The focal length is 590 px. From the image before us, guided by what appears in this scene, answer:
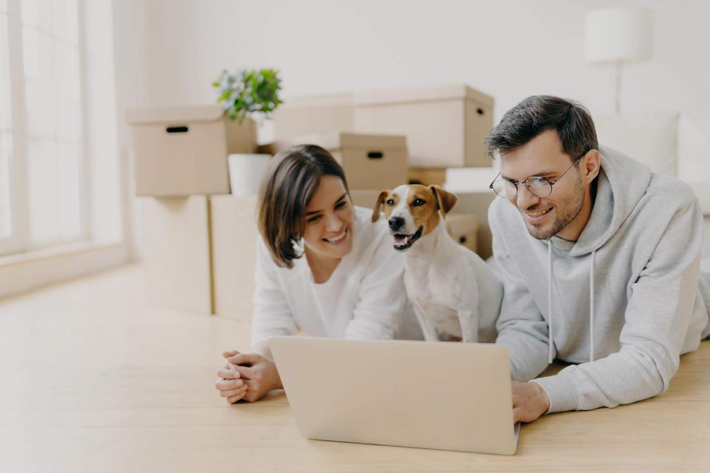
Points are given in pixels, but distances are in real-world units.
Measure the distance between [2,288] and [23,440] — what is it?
1925 millimetres

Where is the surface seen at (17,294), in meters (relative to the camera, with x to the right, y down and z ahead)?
(-1.67, 0.29, 2.94)

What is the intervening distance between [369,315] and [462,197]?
4.47 feet

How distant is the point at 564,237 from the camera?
1357 mm

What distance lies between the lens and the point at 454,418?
3.46 ft

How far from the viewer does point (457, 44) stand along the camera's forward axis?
152 inches

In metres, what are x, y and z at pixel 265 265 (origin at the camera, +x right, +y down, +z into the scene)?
(-0.25, 0.08, 1.68)

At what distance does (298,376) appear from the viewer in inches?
43.4

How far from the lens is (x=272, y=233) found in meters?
1.49

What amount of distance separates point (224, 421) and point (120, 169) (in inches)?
122

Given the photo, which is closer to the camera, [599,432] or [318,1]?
[599,432]

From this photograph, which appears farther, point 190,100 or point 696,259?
point 190,100

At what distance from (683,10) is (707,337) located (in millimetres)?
2460

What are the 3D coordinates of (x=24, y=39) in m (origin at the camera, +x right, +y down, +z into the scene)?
(-1.85, -1.10, 3.33)

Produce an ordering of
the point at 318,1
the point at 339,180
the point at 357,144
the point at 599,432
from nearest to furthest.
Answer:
the point at 599,432 < the point at 339,180 < the point at 357,144 < the point at 318,1

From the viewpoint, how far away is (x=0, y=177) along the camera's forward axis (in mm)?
3166

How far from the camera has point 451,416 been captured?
1.05m

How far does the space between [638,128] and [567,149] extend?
1.65 metres

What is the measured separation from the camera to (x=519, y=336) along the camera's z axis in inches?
59.4

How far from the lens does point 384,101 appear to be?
2699 mm

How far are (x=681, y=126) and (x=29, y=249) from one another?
3.44 metres

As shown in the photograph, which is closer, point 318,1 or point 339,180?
point 339,180

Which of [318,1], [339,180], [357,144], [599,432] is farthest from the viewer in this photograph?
[318,1]
